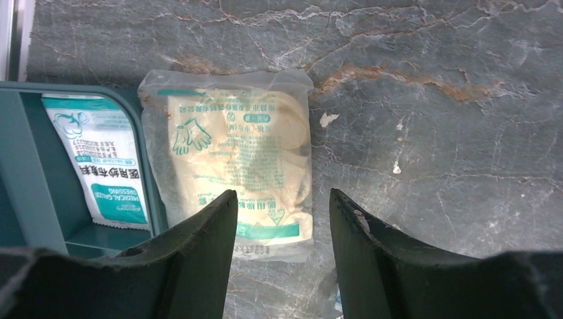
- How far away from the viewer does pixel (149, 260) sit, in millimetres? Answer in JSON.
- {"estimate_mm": 64}
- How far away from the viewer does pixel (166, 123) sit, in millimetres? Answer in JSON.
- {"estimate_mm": 152}
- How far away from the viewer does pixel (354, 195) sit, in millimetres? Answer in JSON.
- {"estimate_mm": 171}
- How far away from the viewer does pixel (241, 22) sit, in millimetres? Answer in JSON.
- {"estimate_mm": 149}
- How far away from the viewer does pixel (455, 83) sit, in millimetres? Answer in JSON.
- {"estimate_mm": 140}
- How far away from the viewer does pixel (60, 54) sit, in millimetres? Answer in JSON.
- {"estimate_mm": 175}
